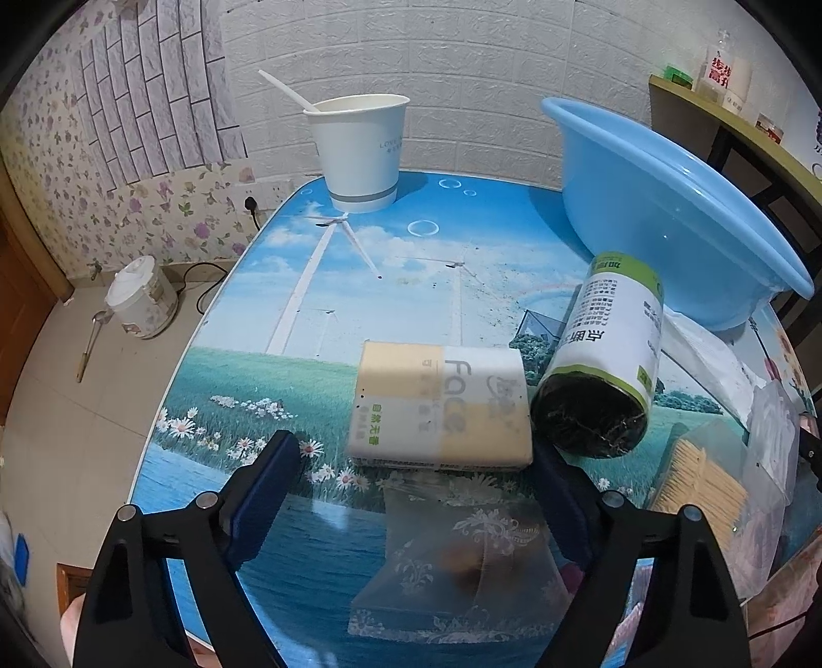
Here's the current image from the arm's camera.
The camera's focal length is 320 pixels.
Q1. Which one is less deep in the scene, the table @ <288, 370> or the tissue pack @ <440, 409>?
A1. the tissue pack

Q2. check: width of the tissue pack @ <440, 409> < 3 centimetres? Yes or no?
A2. no

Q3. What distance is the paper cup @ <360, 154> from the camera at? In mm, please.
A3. about 177 millimetres

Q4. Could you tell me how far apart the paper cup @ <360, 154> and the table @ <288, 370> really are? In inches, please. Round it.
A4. about 6 inches

